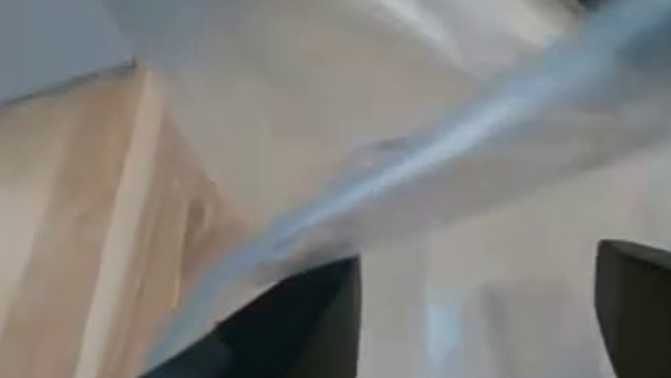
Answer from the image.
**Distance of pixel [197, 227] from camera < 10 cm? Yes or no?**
no

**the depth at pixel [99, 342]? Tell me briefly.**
The depth is 32.2 cm.

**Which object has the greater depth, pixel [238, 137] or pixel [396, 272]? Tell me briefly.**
It's pixel [238, 137].

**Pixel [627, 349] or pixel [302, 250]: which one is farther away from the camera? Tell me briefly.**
Pixel [302, 250] is deeper.

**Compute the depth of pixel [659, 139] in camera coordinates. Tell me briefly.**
I'd estimate 29.5 cm.

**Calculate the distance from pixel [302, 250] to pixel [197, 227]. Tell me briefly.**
Straight line: 6.0 cm.

